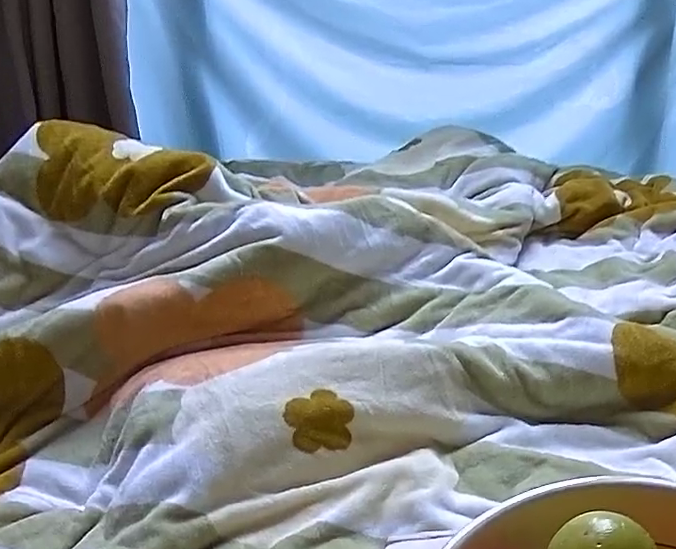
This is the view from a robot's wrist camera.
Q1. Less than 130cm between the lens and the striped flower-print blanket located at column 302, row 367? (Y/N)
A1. Y

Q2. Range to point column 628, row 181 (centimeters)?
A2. 120.5cm or so.

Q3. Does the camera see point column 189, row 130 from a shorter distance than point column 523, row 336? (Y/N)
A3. N

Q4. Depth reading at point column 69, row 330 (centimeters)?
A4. That's 78.3cm.

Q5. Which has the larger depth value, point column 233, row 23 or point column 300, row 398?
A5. That's point column 233, row 23.

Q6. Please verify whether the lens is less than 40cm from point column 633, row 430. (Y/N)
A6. N

